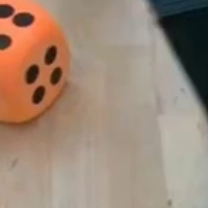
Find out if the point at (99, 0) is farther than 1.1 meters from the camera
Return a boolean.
false

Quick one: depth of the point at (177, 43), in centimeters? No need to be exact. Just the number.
8

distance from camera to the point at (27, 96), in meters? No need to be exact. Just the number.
0.41

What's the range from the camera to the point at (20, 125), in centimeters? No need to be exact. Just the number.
44

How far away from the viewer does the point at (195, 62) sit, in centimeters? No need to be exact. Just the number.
8

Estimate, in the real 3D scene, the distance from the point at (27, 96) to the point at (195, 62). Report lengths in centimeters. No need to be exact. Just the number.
33

